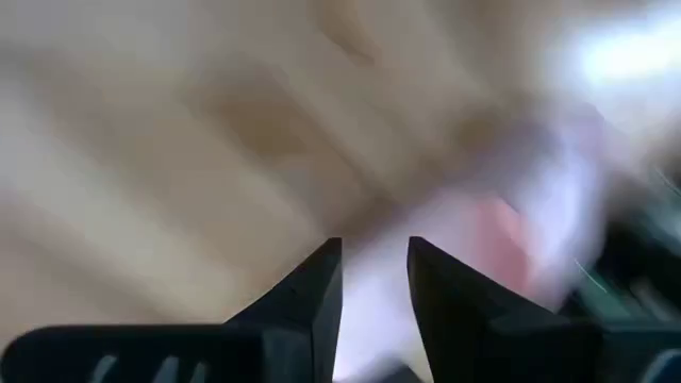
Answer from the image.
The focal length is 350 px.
What's the camera's distance to the spot at (532,178)? I need it in millimetres. Format: JSON Answer: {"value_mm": 253}
camera to the spot at (581,307) distance pls
I need it in millimetres. Format: JSON Answer: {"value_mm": 297}
From the camera's point of view, is the spot at (321,72) or the spot at (652,42) farther away? Format: JSON Answer: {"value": "spot at (652,42)"}
